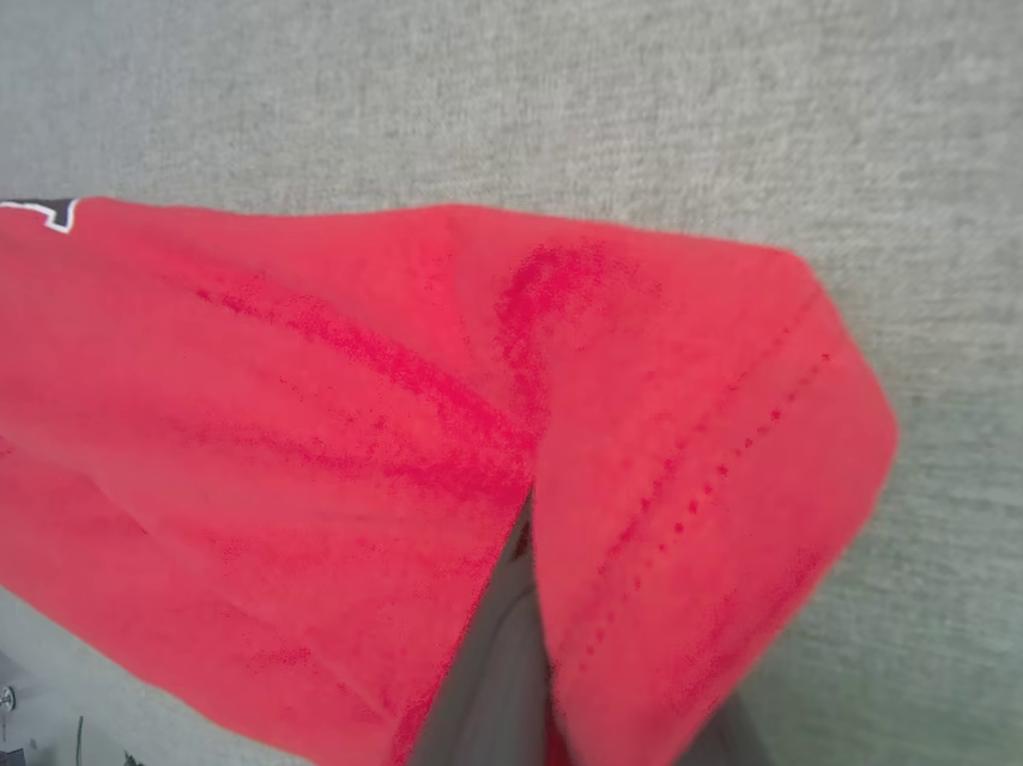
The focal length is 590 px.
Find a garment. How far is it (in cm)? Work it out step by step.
Location: (260, 402)
Edges: (308, 757), (369, 215)
Span in the image = sqrt((369 - 308)**2 + (757 - 215)**2) = 545 px
True span ~ 13.2 cm
Distance = focal length * true span / span in the image = 590 * 13.2 / 545 = 14.3 cm
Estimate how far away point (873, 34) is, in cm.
8.5
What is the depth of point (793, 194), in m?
0.091
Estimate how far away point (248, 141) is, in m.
0.146
